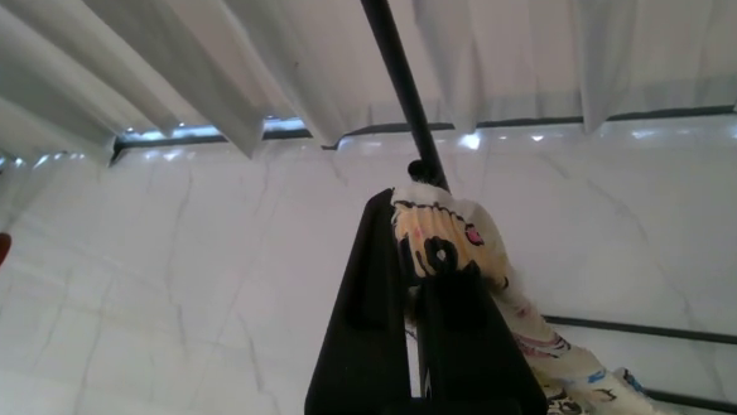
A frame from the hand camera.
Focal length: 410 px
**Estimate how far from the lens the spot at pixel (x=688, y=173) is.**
I'd say 111.1 cm.

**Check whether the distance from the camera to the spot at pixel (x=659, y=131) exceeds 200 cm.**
No

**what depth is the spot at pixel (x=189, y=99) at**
Maybe 143.4 cm.

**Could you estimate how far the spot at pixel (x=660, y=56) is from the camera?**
Roughly 110.5 cm.

